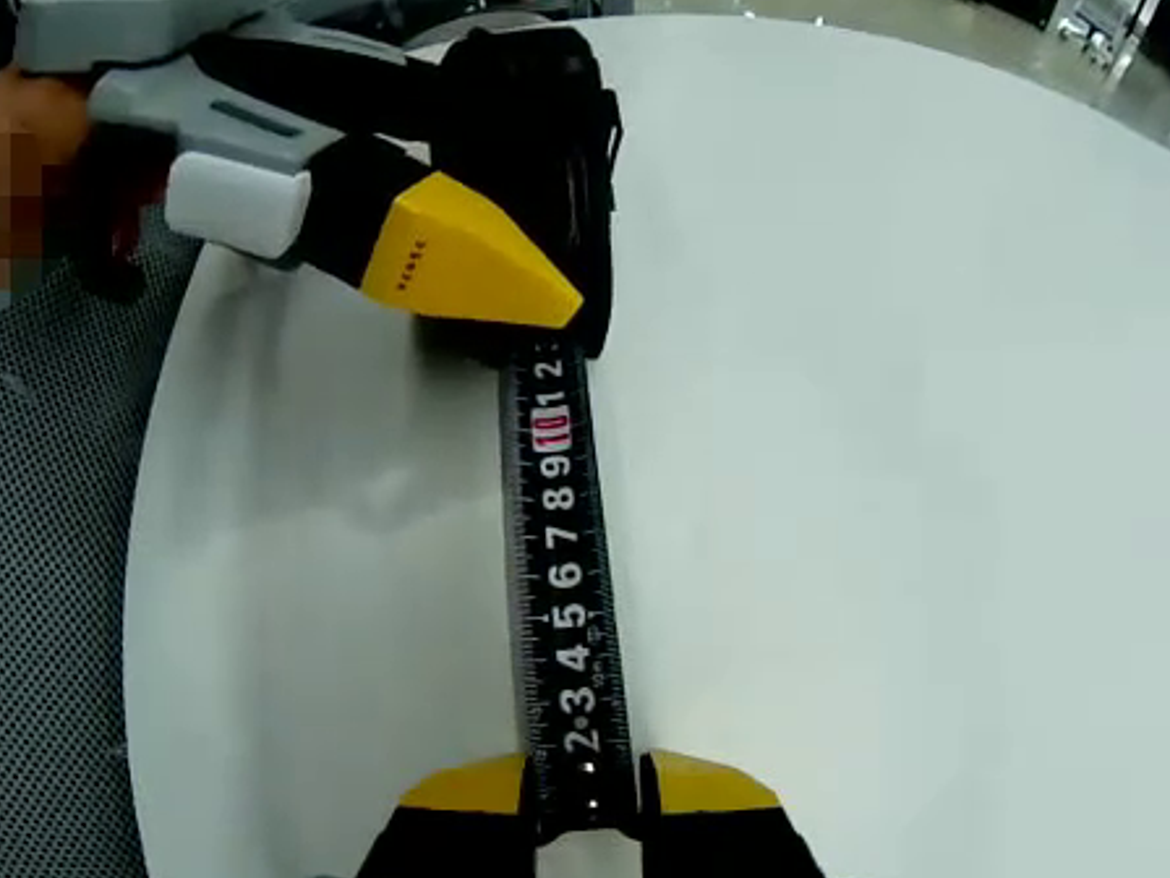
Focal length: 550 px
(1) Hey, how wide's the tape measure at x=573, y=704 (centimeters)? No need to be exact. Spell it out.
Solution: Two centimetres
